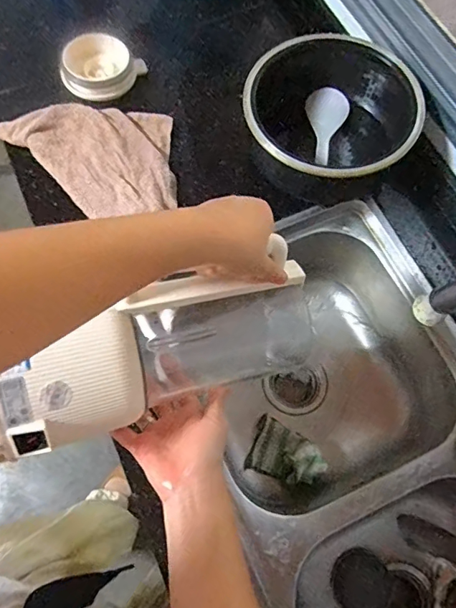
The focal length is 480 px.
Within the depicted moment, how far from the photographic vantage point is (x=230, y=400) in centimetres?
79.1

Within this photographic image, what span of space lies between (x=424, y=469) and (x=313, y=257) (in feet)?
1.305

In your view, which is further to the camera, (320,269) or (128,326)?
(320,269)

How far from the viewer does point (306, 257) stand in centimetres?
86.1

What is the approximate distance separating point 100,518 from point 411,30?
93.8 cm

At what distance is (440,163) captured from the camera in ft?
2.314

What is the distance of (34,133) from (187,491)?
1.984 feet

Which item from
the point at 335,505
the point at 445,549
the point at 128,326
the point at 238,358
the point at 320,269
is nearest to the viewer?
the point at 128,326

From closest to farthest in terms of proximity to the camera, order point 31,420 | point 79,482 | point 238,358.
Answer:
1. point 31,420
2. point 238,358
3. point 79,482

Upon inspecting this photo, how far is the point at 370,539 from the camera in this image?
0.719 meters

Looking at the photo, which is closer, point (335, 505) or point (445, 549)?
point (335, 505)

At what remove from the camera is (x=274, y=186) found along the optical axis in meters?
0.766

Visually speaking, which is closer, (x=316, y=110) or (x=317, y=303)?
(x=316, y=110)

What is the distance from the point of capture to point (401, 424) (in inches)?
29.88

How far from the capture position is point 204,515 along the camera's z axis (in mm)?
416

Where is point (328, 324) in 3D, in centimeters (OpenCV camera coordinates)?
(18.1, 3.7, 86.6)

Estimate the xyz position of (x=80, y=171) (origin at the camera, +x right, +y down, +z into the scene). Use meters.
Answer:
(-0.228, -0.206, 0.742)

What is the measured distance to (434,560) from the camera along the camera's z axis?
648mm

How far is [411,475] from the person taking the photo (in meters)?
0.604

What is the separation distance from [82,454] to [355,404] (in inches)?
34.15

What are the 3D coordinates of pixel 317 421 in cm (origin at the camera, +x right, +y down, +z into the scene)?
(15.1, 19.9, 81.0)

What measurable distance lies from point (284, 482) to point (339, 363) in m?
0.217

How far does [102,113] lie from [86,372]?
0.514 m
